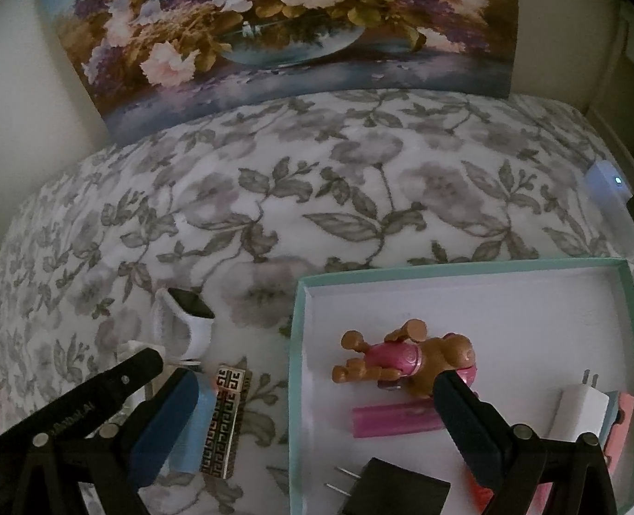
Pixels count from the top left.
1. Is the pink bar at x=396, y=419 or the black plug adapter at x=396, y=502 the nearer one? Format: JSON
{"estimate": "black plug adapter"}
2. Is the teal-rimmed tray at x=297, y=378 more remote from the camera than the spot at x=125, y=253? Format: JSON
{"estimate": false}
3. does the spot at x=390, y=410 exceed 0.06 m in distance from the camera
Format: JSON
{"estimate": true}
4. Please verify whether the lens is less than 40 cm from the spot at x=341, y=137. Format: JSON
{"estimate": true}
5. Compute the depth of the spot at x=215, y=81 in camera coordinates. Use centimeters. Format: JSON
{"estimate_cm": 29.7}
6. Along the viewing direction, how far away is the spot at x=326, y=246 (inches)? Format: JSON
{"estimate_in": 8.3}
